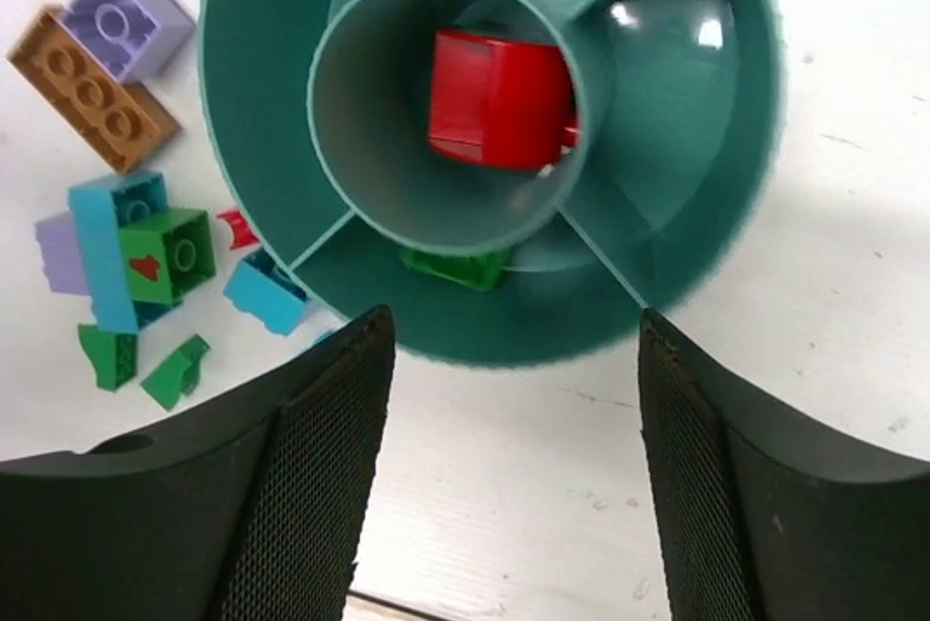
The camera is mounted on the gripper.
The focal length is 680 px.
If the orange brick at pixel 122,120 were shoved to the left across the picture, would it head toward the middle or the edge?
The edge.
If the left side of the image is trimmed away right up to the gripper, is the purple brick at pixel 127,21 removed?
Yes.
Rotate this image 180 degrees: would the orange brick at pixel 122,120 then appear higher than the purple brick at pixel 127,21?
Yes.
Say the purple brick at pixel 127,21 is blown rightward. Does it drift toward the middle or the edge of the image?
The middle.
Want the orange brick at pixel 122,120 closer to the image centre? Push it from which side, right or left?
Left.
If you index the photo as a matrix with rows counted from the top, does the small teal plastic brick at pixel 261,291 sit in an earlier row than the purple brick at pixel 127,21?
No.
